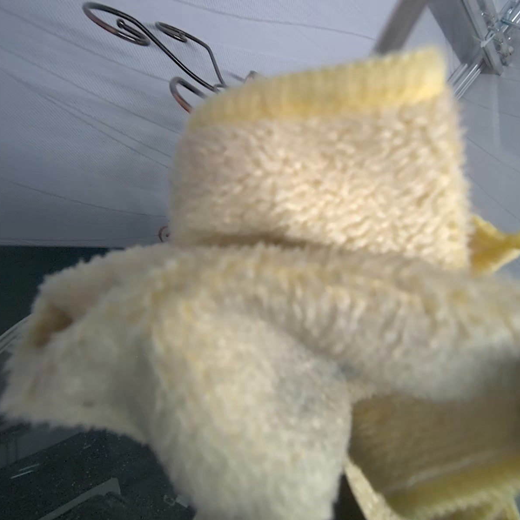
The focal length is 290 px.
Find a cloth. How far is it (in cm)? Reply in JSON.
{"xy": [265, 401], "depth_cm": 5.6}
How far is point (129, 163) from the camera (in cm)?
40.7
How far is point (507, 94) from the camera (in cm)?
60.8
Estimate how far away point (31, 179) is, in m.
0.362
